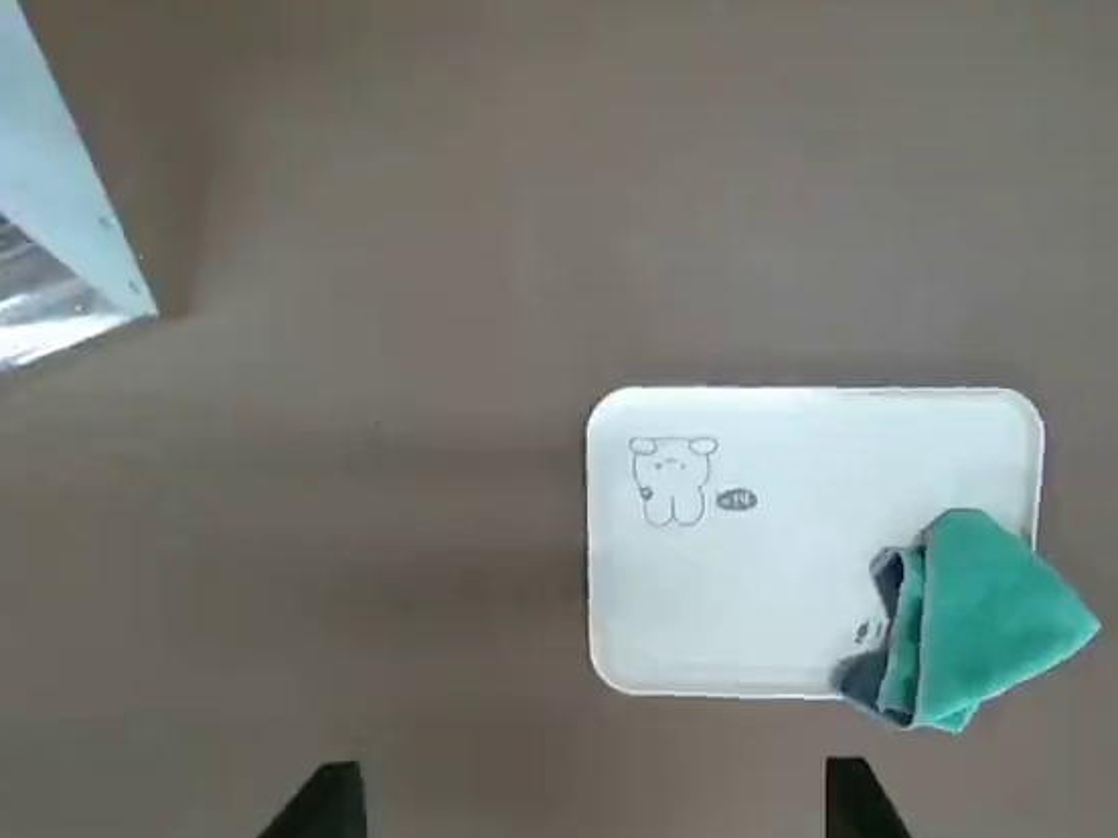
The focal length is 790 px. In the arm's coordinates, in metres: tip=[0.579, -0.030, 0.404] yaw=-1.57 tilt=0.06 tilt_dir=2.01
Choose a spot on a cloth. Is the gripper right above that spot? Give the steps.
Cloth: at (987, 618)
Where the gripper would land: (667, 486)
Gap right in the image ~ 0.210 m
Gap up in the image ~ -0.081 m
Image right, in the arm's axes = (cos(yaw), sin(yaw)) = (cos(-1.57), sin(-1.57)) = (0.001, -1.000)
Image up, in the arm's axes = (-sin(yaw), cos(yaw)) = (1.000, 0.001)
Move = gap right * image right + gap up * image up = 0.210 * (0.001, -1.000) + (-0.081) * (1.000, 0.001) = (-0.081, -0.210) m
Target = tip + move = (0.579, -0.030) + (-0.081, -0.210) = (0.498, -0.240) m
Length of the move = sqrt((-0.081)**2 + (-0.210)**2) = 0.225 m
Lined up (within 0.02 m)? 0.225 >= 0.02, so no
